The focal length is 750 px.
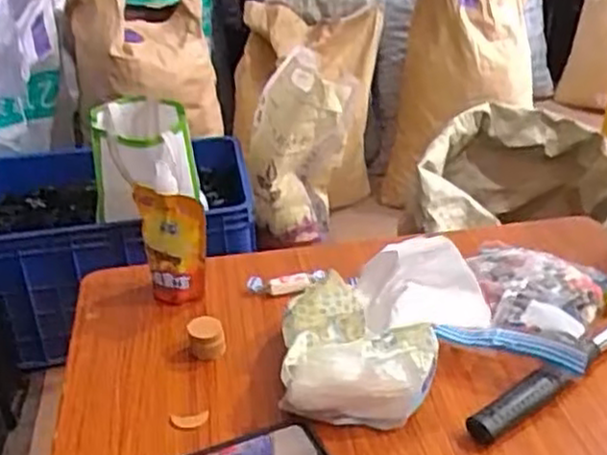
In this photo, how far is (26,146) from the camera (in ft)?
6.436

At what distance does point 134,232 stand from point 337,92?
55.2 cm

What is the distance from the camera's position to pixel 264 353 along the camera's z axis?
583 millimetres

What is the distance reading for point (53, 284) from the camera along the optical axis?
1544 mm

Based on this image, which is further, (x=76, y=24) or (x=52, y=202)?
(x=76, y=24)

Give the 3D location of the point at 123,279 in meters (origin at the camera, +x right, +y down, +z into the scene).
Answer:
(-0.161, 0.047, 0.679)

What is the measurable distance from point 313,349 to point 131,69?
1530 mm

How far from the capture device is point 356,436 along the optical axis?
1.653 ft

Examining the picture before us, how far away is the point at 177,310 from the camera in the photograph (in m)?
0.637

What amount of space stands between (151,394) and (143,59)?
151.6cm

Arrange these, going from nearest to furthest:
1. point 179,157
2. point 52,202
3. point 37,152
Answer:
point 179,157 < point 52,202 < point 37,152

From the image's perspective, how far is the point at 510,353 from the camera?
54.4 centimetres

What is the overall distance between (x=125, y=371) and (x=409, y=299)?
0.712 feet

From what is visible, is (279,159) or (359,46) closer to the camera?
(279,159)

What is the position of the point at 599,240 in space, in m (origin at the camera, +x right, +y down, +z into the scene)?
(0.293, 0.013, 0.726)

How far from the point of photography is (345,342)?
1.658 feet

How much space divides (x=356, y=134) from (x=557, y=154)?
3.231ft

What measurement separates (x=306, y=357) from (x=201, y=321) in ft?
0.391

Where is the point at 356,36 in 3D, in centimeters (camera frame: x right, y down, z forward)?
(15.5, -55.2, 216.0)

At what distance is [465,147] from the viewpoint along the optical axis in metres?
1.099

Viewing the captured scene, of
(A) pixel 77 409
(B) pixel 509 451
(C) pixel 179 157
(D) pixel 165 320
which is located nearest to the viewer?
(B) pixel 509 451

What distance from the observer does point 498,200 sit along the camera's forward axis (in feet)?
3.869
